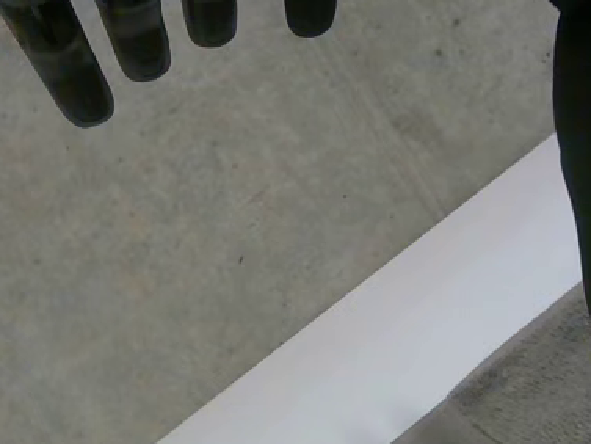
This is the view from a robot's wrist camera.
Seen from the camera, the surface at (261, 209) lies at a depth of 65 centimetres.
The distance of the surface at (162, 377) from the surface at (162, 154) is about 23 centimetres.
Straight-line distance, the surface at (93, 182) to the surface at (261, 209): 17 centimetres.
